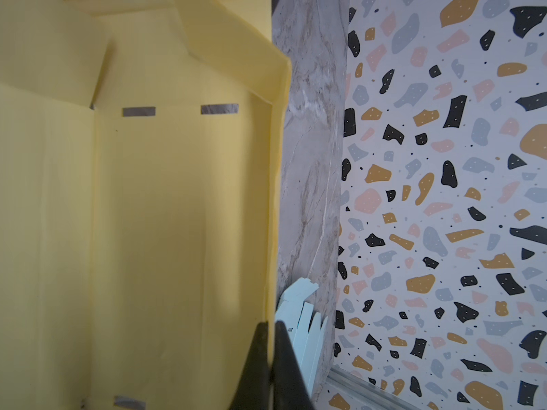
Q1. How far is the spot at (66, 101) from the spot at (514, 127) (mm)?
A1. 586

Q2. Which object has the greater depth, the spot at (66, 101) or the spot at (535, 278)?
A2. spot at (535, 278)

Q3. In this picture, how far from the camera is the spot at (357, 376) (mm)?
A3. 671

Q4. How far off is the spot at (514, 127) from whoever took this picture (mm)?
A4. 394

Q5. how far away is the spot at (469, 102) from the spot at (11, 376)
Answer in mm.
A5. 612

Q6. Determine whether the spot at (11, 376) is positioned at a distance of less than 51 millimetres from the camera. Reply YES or NO.
A6. NO.

Q7. What's the distance between the spot at (357, 376) and the spot at (277, 92) (mm)?
A7. 803

